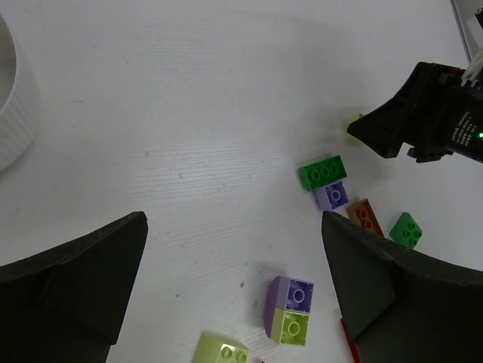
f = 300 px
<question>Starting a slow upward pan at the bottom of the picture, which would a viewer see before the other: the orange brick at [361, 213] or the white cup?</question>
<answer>the orange brick</answer>
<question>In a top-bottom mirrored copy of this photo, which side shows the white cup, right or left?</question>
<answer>left</answer>
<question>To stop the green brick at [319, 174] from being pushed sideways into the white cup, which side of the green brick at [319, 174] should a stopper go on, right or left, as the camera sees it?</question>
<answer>left</answer>
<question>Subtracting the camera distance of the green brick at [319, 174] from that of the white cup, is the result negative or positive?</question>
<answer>negative</answer>
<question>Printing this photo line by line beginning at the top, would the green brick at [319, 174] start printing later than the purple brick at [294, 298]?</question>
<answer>no</answer>
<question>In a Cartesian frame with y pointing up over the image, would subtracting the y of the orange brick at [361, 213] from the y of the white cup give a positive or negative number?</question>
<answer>positive</answer>
